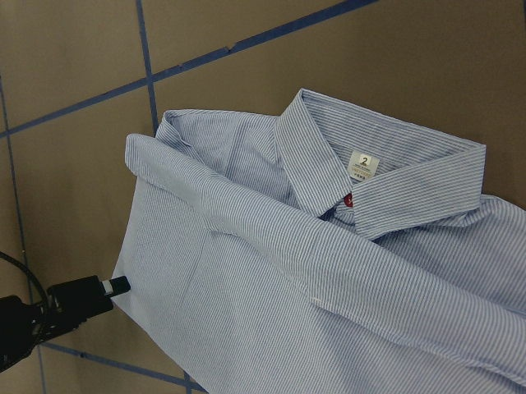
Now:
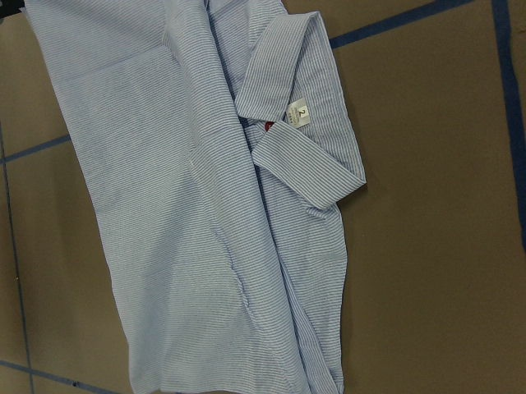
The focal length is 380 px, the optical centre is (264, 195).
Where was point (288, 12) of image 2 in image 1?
out of view
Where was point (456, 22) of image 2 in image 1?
out of view
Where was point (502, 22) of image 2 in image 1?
out of view
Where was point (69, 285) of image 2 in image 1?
[75, 258]
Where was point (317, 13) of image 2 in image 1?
out of view
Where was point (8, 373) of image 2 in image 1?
hidden
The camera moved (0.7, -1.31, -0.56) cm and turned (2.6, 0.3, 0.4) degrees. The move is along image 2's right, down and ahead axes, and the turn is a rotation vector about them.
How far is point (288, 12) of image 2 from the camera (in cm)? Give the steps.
Match in image 1: out of view, so can't triangulate
Depth ≈ 36.7 cm
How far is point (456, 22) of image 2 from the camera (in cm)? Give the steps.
Match in image 1: out of view, so can't triangulate
Depth ≈ 29.2 cm
